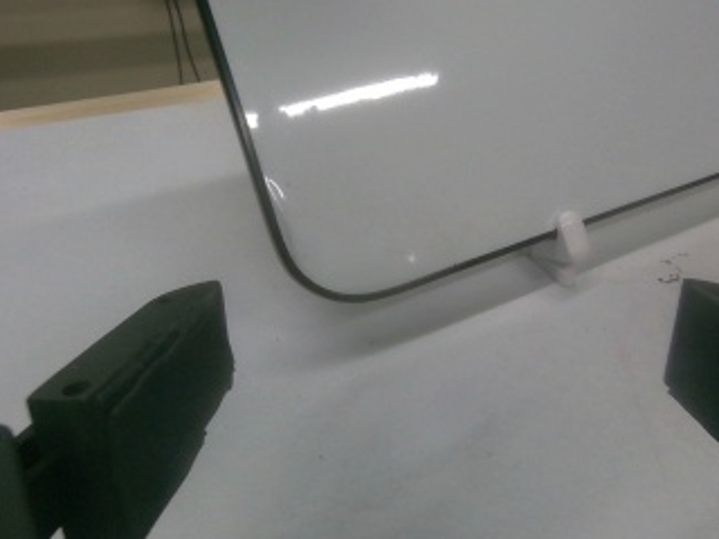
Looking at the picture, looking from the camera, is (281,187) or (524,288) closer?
(281,187)

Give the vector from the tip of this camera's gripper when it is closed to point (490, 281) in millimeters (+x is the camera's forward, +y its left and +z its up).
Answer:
(117, -44, 2)

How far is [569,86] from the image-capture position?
0.702 ft

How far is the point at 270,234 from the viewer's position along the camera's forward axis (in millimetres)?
179

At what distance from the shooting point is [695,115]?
236 millimetres

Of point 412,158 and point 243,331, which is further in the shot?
point 243,331

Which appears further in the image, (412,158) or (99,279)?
(99,279)

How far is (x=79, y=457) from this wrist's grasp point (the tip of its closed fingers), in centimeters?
7.5

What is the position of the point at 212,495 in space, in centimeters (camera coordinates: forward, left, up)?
(16.5, 4.8, -7.4)

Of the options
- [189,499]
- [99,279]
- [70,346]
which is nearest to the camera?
[189,499]

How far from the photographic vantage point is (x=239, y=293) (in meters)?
0.231

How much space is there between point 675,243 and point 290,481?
22.1cm

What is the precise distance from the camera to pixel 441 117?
196 mm

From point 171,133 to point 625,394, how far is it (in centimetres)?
31.3

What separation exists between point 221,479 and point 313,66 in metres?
0.150

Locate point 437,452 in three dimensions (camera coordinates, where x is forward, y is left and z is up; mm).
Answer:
(170, -27, -64)

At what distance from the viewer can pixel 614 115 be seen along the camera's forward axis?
0.221 m

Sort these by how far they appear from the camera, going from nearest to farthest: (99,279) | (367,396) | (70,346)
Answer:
1. (367,396)
2. (70,346)
3. (99,279)

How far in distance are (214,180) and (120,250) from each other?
2.75 inches

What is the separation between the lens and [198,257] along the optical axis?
0.250 m

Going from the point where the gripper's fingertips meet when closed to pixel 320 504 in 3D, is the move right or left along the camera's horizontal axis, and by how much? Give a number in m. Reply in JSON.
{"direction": "left", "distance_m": 0.032}

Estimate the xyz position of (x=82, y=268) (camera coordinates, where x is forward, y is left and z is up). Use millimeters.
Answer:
(246, 133, 1)

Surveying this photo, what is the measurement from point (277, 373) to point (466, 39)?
0.517 ft

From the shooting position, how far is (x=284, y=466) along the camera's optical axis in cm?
17.0

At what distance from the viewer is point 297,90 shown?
180 mm

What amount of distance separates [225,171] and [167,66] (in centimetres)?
113.6

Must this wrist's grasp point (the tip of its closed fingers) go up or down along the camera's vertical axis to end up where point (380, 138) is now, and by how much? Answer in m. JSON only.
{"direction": "up", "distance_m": 0.058}
